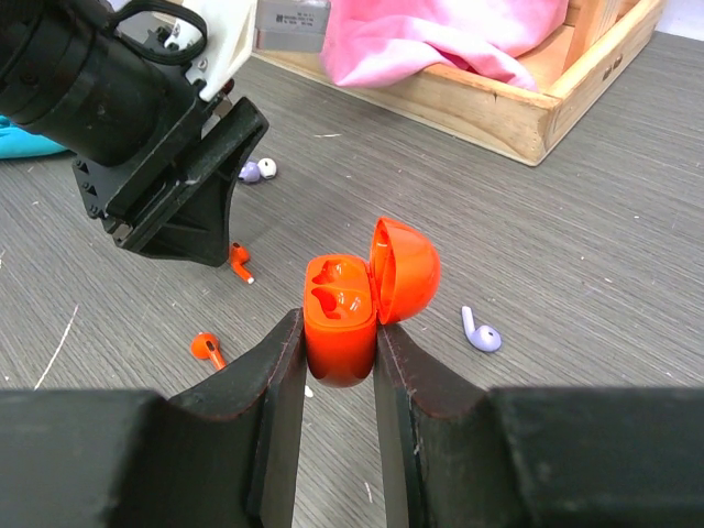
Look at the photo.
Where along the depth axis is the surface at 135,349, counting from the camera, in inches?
11 inches
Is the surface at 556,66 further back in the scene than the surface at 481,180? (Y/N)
Y
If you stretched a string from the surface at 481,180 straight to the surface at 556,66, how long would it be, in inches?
7 inches
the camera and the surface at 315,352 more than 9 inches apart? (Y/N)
N
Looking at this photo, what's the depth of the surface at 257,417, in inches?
3 inches
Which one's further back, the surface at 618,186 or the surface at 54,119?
the surface at 618,186
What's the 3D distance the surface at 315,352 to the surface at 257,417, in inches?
2 inches
